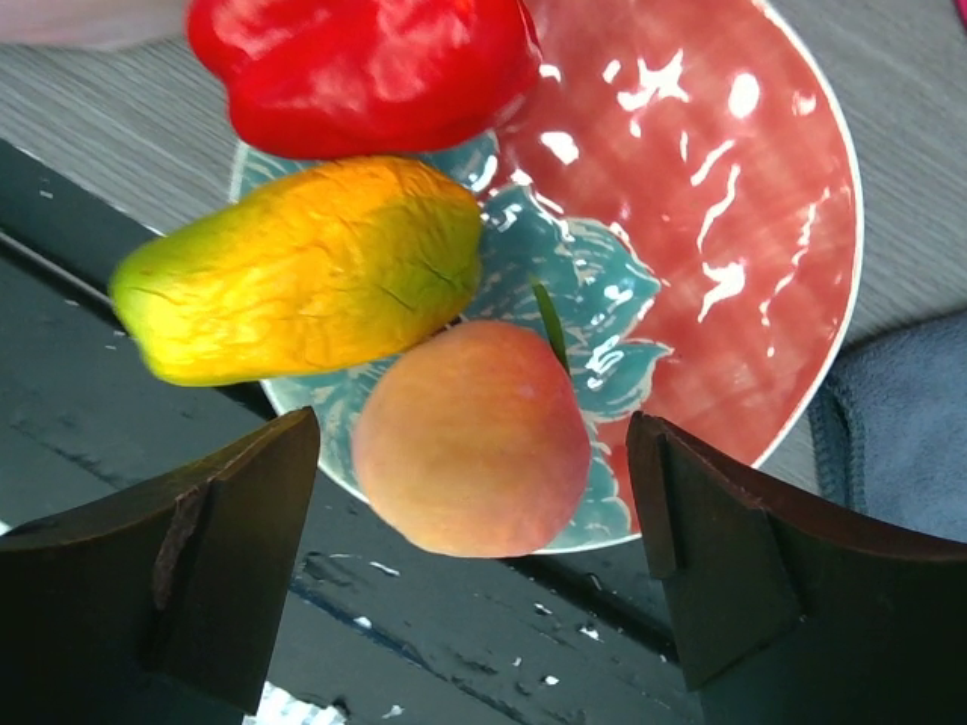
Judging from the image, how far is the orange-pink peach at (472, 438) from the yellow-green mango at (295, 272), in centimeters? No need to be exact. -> approximately 6 centimeters
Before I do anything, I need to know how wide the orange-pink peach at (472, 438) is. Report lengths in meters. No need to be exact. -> approximately 0.07 meters
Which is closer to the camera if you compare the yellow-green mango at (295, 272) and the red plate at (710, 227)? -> the yellow-green mango
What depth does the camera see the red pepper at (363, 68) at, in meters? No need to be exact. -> approximately 0.15 meters
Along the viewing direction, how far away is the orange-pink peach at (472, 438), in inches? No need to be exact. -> approximately 6 inches
